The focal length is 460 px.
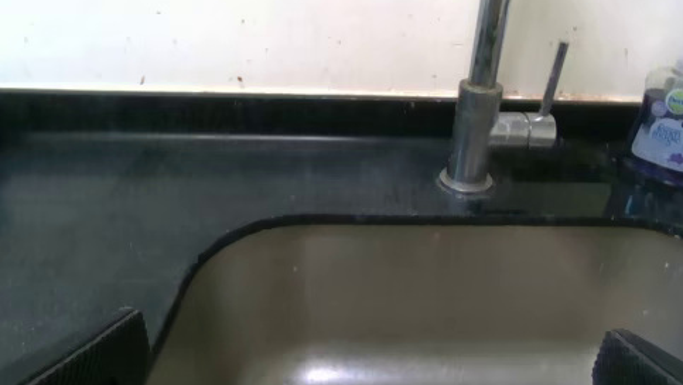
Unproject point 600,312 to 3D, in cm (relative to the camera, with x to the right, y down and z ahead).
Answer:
(25.1, 11.6, 43.4)

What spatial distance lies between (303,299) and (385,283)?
77 mm

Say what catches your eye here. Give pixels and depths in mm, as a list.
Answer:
- steel sink basin (388, 334): 459 mm

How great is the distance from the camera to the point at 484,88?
0.371 metres

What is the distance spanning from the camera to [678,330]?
0.394m

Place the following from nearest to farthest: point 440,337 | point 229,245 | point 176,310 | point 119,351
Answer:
1. point 119,351
2. point 176,310
3. point 229,245
4. point 440,337

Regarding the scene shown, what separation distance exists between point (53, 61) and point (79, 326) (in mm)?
308

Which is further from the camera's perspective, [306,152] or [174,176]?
[306,152]

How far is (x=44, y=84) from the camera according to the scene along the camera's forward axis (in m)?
0.490

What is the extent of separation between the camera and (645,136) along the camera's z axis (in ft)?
1.408

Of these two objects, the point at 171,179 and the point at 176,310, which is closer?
the point at 176,310

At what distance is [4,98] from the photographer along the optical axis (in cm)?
48.1

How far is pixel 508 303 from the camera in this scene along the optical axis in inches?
17.15

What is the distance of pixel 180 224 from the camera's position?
381mm

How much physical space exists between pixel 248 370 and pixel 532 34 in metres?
0.426

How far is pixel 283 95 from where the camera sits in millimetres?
482

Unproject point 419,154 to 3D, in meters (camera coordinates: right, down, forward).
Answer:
(0.080, -0.038, 0.470)

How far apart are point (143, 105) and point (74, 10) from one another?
4.10 inches
